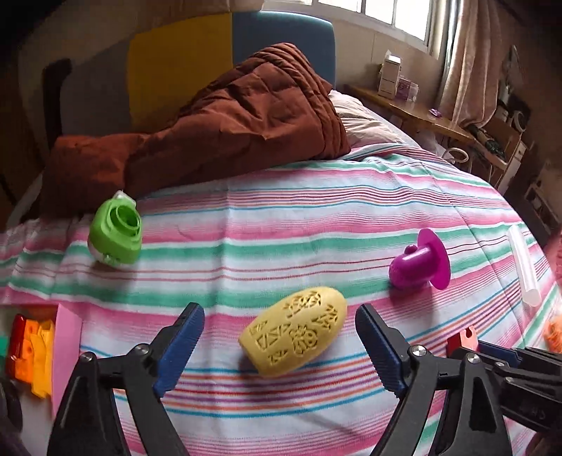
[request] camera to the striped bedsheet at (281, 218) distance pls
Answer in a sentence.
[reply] The camera is 20.9 cm from the striped bedsheet at (281, 218).
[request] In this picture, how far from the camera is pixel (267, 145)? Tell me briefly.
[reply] 23.7 cm or so.
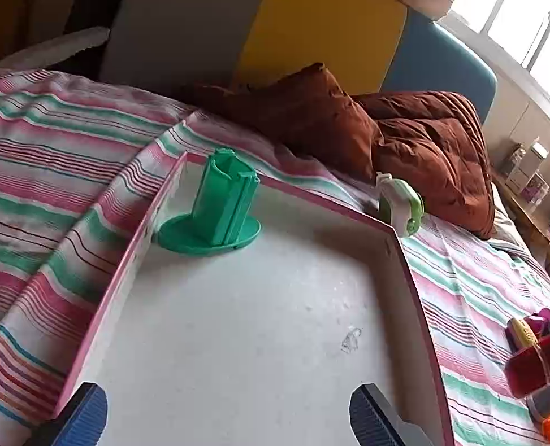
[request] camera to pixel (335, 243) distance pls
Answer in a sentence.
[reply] The camera is 29.3 cm from pixel (335, 243).
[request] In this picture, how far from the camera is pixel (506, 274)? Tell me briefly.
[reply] 47.2 cm or so.
